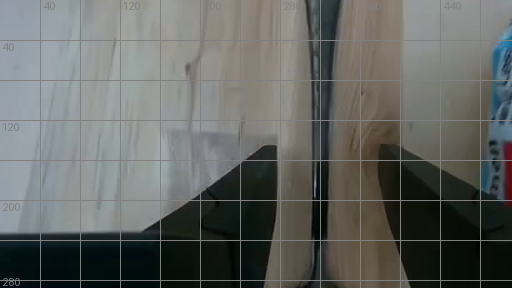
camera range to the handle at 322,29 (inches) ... 5.3
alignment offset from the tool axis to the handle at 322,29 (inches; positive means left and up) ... [+0.1, +1.3]
